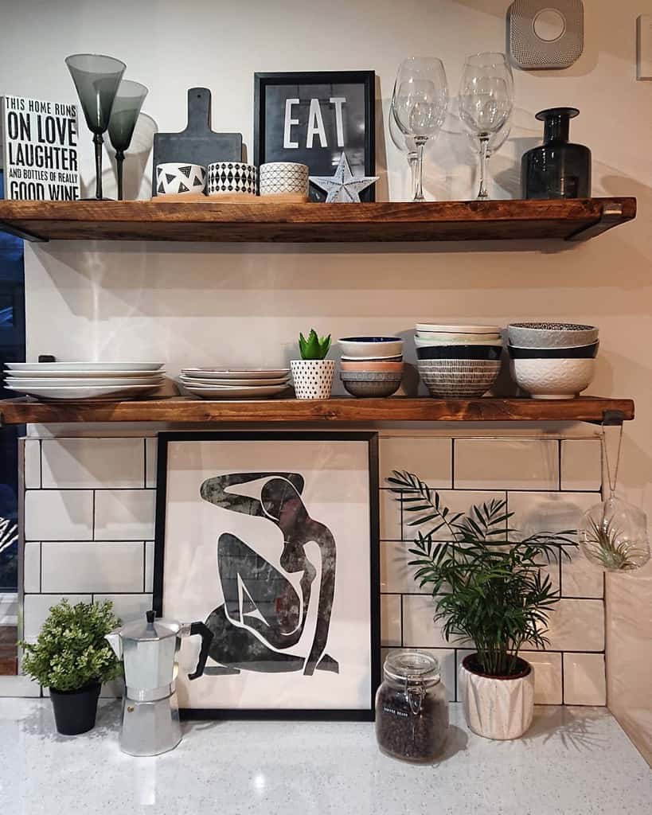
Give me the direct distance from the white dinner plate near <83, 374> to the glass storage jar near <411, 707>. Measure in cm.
About 74.6 centimetres.
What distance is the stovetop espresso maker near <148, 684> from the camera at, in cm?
Depth: 175.5 centimetres.
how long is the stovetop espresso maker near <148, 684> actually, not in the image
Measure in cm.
Roughly 23.4 centimetres at its longest.
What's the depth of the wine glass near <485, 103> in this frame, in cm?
The camera is 176.2 centimetres from the wine glass near <485, 103>.
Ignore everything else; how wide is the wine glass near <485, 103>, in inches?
Just about 3.5 inches.
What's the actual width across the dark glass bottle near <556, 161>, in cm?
The dark glass bottle near <556, 161>: about 11.2 centimetres.
